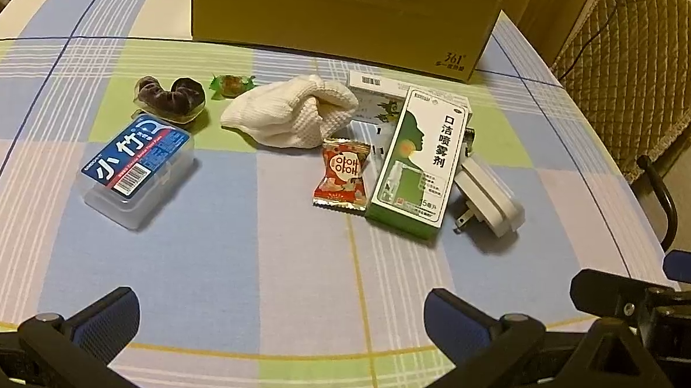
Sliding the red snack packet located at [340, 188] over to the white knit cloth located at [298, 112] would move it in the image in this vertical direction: up.
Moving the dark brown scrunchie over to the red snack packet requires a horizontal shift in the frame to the right.
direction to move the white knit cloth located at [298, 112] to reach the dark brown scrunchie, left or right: left
